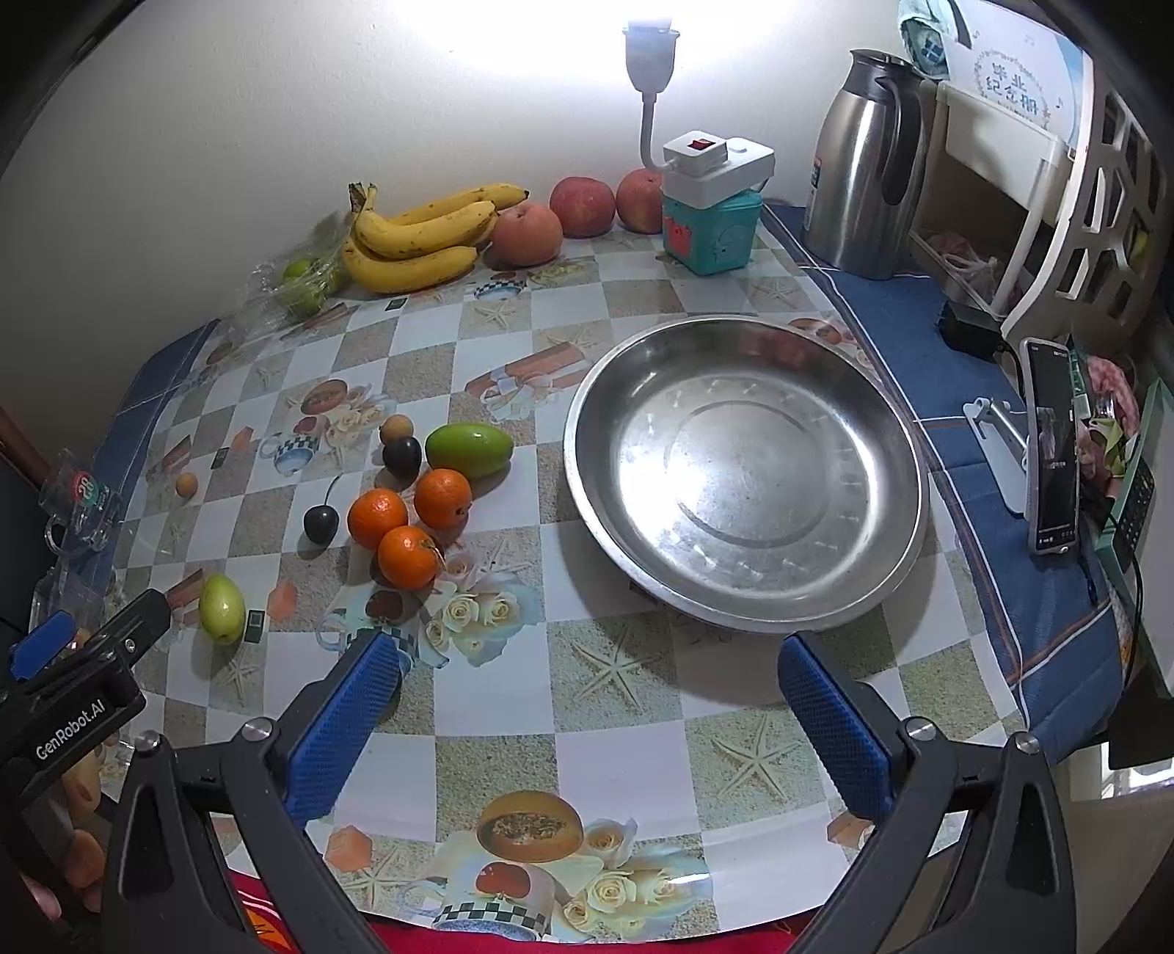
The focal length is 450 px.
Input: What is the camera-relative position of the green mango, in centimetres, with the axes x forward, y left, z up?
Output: (27.5, 7.3, 3.4)
